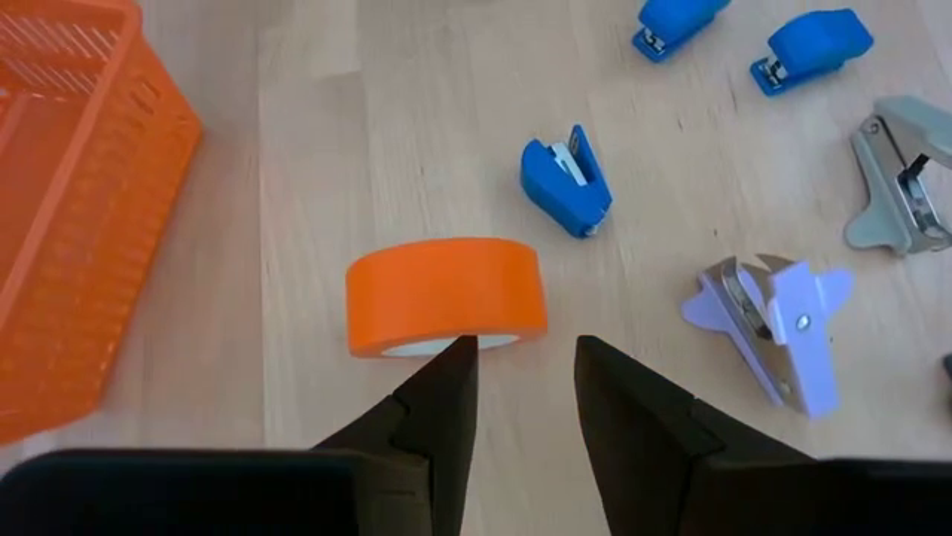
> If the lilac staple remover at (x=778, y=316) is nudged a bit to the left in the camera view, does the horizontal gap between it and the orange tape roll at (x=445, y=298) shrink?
Yes.
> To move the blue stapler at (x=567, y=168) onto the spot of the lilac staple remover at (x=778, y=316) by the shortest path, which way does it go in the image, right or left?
Right.
